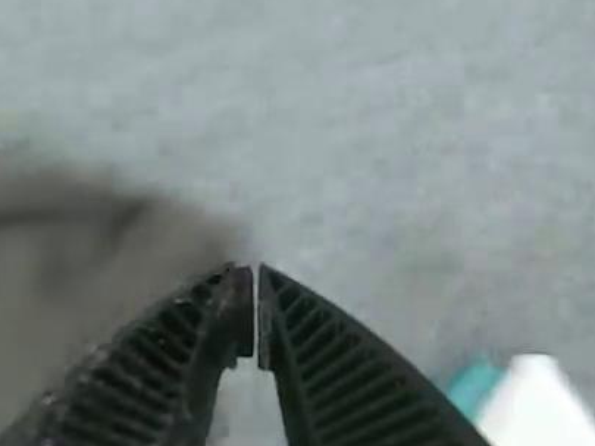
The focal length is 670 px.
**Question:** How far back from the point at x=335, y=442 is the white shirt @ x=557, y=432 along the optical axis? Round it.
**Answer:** about 11 centimeters

